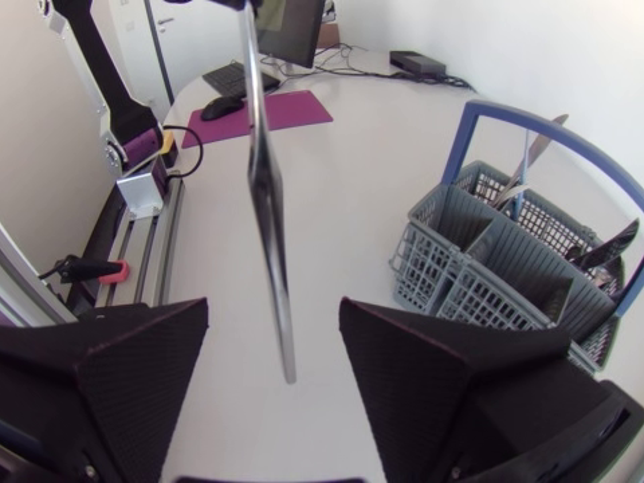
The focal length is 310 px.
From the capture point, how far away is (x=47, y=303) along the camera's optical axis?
14.3cm

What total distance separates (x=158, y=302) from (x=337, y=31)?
7.449ft

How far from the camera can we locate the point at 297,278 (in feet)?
1.170

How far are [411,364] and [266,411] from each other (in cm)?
22.9

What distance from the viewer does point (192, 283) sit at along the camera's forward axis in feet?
1.152

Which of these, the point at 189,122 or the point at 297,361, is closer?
the point at 297,361

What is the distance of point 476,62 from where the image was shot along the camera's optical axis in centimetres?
79.1

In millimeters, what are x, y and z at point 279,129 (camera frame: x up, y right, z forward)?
(249, -90, 641)

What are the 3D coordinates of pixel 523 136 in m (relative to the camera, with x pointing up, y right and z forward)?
(0.256, 0.533, 0.628)

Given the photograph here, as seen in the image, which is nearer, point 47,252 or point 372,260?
point 372,260

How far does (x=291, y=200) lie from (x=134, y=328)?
407 mm

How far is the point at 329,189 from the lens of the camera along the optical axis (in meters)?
0.475

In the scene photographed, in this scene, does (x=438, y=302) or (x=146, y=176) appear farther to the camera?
(x=146, y=176)

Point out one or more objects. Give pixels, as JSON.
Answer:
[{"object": "knife", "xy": [267, 201]}, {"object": "basket", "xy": [491, 269]}]

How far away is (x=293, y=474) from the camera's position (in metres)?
0.205

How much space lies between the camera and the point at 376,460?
0.213m

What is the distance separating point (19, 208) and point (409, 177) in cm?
164.2

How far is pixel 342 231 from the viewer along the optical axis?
0.411 metres
